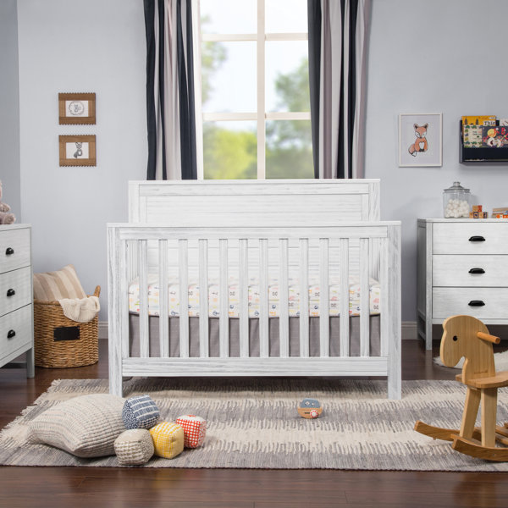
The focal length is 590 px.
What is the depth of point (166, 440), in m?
1.77
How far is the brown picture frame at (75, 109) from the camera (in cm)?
361.5
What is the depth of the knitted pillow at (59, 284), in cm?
321.3
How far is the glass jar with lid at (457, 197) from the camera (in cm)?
343.8
